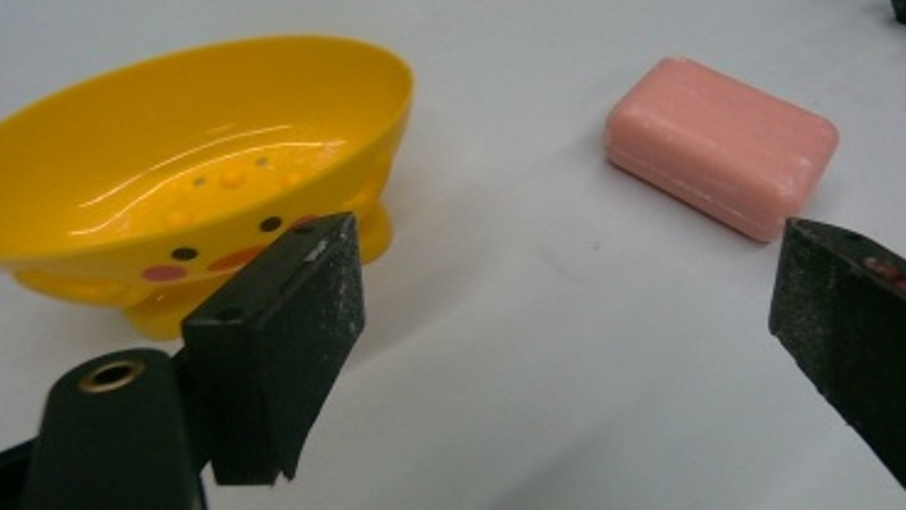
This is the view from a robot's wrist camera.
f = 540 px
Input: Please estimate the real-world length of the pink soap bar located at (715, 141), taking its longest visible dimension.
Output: 2.9 in
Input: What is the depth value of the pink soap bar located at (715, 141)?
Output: 7.6 in
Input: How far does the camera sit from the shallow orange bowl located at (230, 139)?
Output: 7.2 in
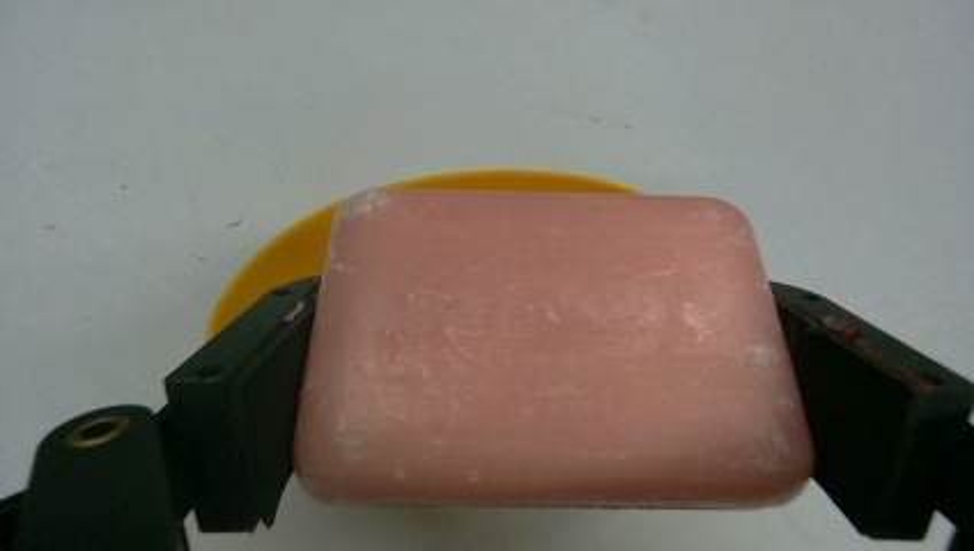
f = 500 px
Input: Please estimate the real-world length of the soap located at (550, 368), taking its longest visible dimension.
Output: 2.8 in
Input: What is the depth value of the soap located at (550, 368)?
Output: 2.8 in
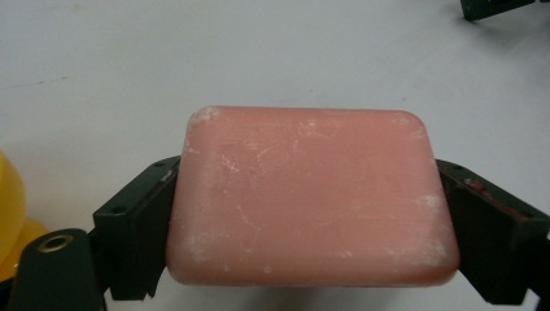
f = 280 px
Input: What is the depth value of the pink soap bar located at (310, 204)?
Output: 2.8 in
